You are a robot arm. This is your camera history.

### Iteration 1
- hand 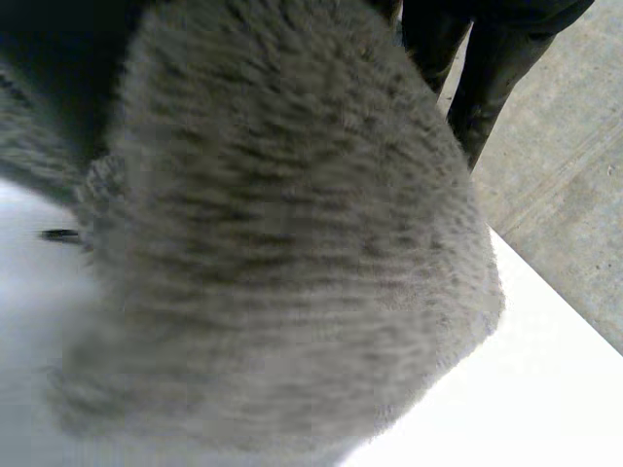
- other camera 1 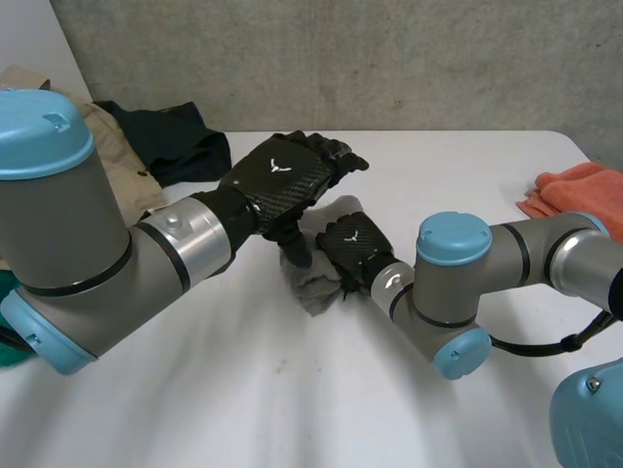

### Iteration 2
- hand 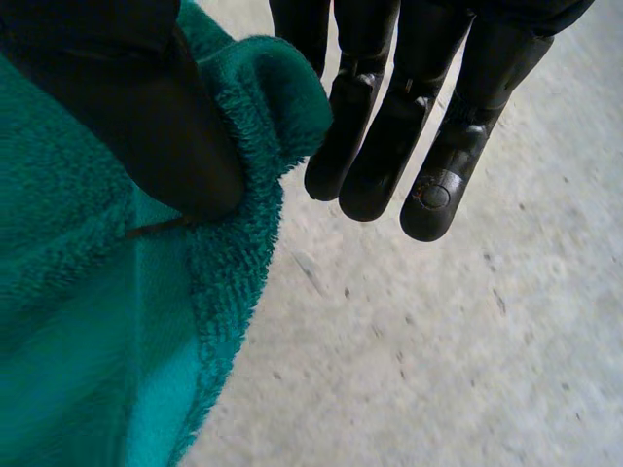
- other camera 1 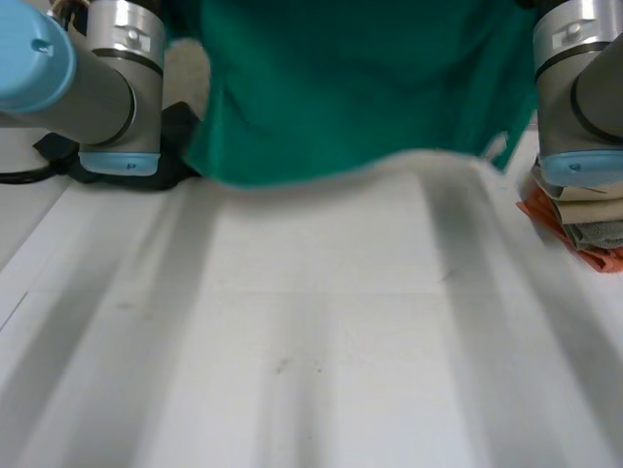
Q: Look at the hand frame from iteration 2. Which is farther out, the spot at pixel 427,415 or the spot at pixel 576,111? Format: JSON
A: {"result": "spot at pixel 576,111"}
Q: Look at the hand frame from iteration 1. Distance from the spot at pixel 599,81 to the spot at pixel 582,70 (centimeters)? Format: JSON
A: {"result_cm": 2.7}
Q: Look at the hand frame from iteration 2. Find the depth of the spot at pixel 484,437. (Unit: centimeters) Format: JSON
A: {"result_cm": 56.9}
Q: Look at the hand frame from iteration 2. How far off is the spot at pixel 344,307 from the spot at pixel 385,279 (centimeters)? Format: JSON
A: {"result_cm": 8.0}
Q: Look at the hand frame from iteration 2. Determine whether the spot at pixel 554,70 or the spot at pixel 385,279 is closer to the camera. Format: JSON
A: {"result": "spot at pixel 385,279"}
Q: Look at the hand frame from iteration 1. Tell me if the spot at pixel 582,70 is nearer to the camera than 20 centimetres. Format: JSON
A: {"result": false}
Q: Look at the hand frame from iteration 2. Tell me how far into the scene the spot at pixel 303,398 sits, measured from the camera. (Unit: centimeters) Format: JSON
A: {"result_cm": 51.7}
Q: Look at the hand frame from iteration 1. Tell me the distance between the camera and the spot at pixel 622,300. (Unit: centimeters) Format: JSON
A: {"result_cm": 45.6}
